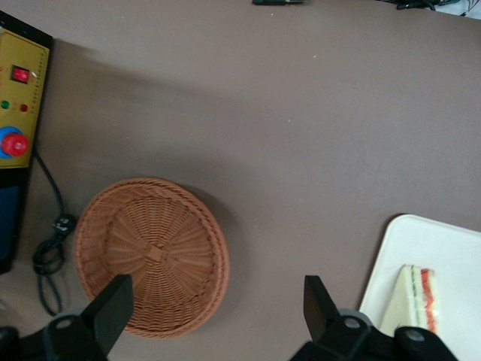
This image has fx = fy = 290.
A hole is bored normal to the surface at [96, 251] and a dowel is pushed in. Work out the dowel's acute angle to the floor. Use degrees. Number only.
32

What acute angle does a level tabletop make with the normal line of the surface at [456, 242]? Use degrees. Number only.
89

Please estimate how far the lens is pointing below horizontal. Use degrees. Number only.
80

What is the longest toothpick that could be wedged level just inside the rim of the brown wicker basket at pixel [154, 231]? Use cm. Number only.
26.9

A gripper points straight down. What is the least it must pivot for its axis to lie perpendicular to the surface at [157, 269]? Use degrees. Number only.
2

